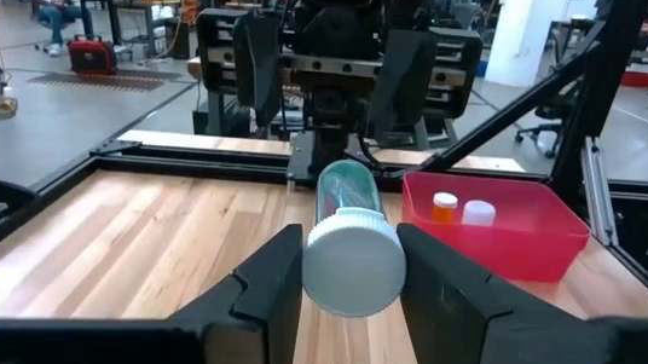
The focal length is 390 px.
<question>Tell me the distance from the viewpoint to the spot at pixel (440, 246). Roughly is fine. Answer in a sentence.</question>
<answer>The spot at pixel (440, 246) is at a depth of 91 mm.</answer>
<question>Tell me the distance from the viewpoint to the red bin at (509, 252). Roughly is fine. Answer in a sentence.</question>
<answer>The red bin at (509, 252) is at a depth of 424 mm.</answer>
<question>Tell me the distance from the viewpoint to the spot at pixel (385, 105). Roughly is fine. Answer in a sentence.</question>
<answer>The spot at pixel (385, 105) is at a depth of 213 mm.</answer>
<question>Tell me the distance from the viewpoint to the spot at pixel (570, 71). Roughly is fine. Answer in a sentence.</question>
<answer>The spot at pixel (570, 71) is at a depth of 534 mm.</answer>
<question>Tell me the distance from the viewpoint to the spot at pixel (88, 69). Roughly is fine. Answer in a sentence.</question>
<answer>The spot at pixel (88, 69) is at a depth of 4633 mm.</answer>
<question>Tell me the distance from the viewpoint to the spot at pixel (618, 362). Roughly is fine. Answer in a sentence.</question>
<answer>The spot at pixel (618, 362) is at a depth of 39 mm.</answer>
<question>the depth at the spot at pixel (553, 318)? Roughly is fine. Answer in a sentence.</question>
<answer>The distance from the camera to the spot at pixel (553, 318) is 60 mm.</answer>
